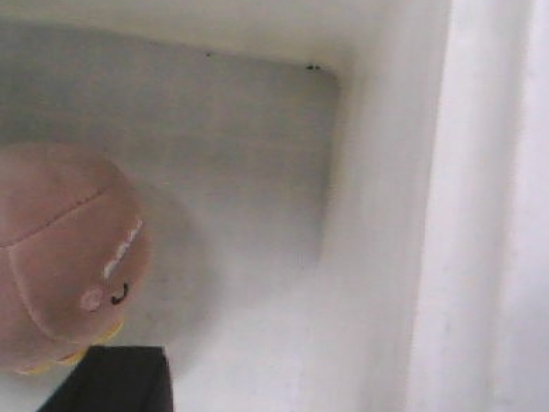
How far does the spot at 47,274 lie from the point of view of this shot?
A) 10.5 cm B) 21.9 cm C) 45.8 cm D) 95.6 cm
B) 21.9 cm
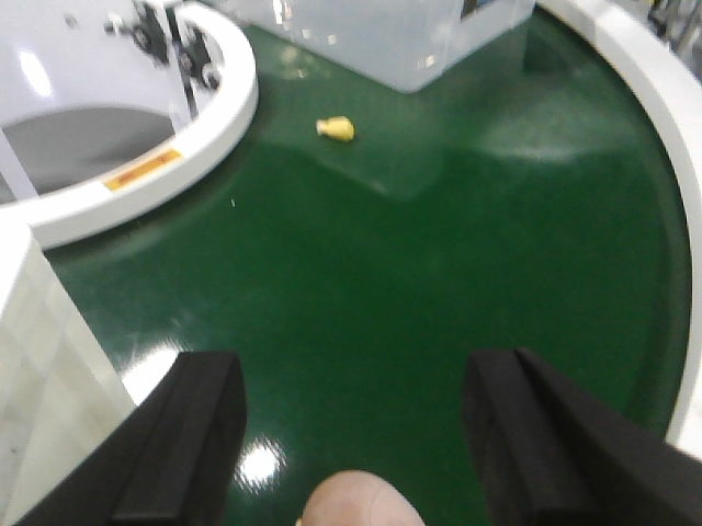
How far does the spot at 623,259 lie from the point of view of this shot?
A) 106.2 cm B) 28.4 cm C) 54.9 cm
C) 54.9 cm
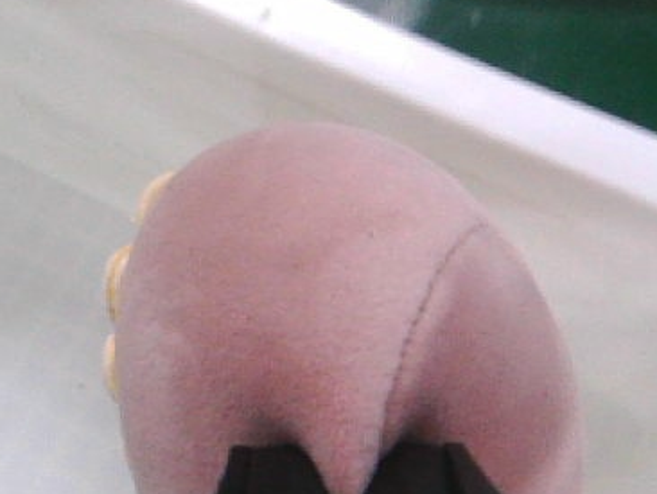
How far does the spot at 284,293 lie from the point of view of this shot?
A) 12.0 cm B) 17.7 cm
A) 12.0 cm
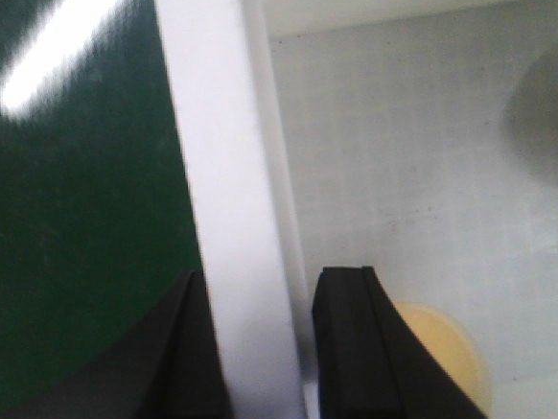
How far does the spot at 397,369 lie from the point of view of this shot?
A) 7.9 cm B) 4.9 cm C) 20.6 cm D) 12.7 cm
A) 7.9 cm
